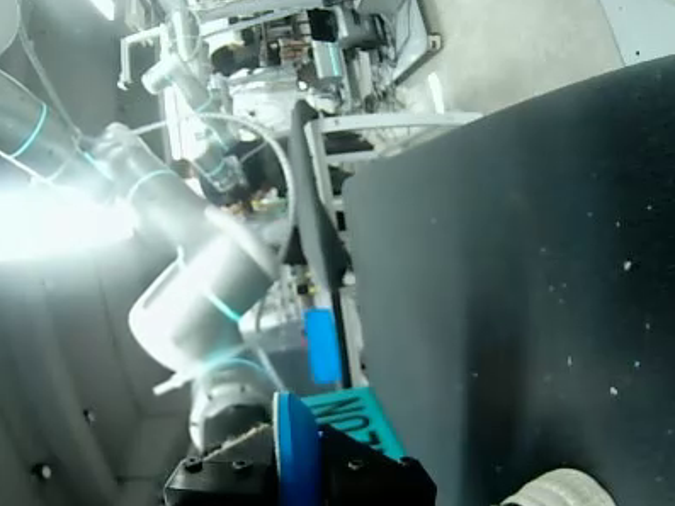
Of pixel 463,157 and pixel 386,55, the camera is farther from pixel 386,55.
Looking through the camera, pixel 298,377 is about 6.1 ft away.
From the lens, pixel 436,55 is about 5.1 ft away.
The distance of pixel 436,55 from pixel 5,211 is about 8.3 ft.
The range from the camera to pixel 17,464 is 5.4 ft.
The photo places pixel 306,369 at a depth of 6.1 ft.
